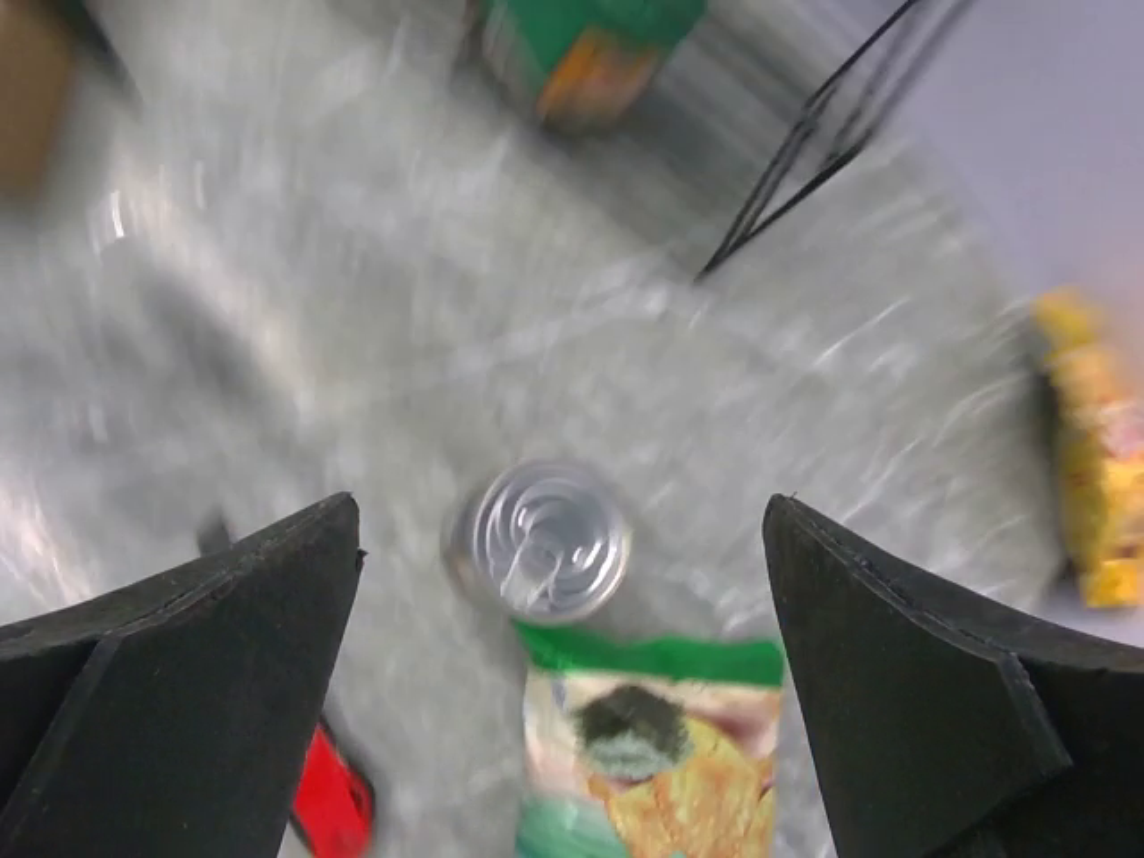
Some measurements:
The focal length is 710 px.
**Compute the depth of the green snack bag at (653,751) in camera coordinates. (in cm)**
Roughly 33.0 centimeters.

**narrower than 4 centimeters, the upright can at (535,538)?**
No.

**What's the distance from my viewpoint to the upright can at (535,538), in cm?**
Roughly 31.2 centimeters.

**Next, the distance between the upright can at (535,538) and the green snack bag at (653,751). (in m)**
Roughly 0.118 meters.

